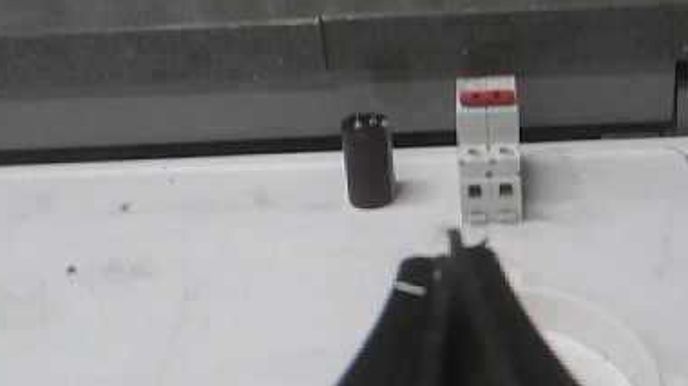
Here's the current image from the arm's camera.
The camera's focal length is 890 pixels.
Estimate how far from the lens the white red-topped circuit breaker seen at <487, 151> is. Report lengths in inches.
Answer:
19.9 in from the camera.
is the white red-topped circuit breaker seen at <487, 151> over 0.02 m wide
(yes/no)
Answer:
yes
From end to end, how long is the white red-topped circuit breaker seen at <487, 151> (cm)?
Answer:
8.4 cm, roughly.
